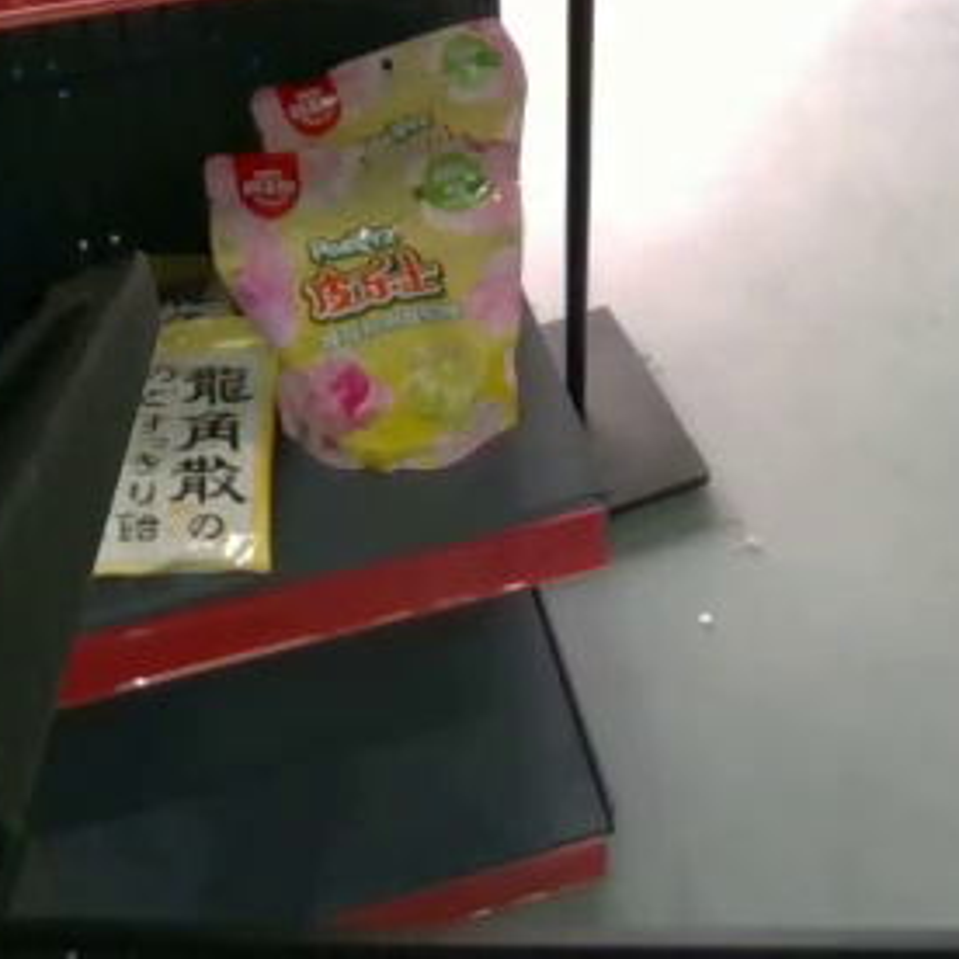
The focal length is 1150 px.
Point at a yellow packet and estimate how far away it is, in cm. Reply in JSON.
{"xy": [359, 231], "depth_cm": 62.5}
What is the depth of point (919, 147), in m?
1.775
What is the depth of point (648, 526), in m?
1.303
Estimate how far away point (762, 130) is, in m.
1.797
